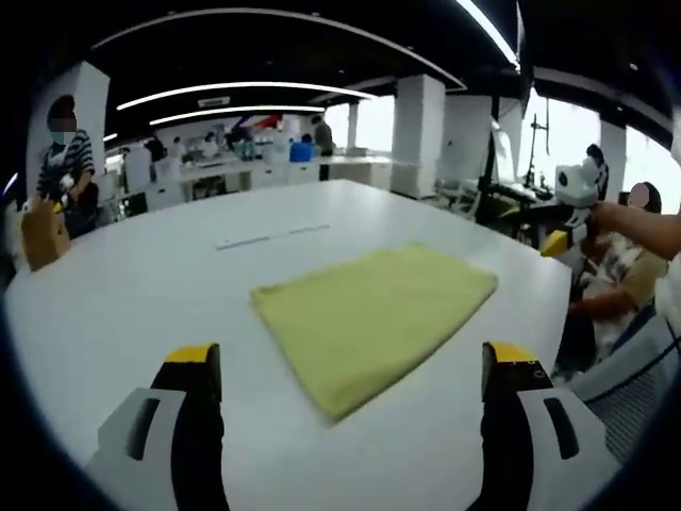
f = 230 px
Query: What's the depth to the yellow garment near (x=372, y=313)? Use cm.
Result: I'd say 29.1 cm.
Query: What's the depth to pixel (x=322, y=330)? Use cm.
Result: I'd say 25.9 cm.
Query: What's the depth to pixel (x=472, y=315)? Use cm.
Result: I'd say 28.4 cm.
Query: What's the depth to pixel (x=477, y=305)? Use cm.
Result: I'd say 30.4 cm.
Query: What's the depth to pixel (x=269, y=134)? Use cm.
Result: I'd say 512.8 cm.
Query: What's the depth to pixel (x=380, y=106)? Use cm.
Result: I'd say 460.0 cm.
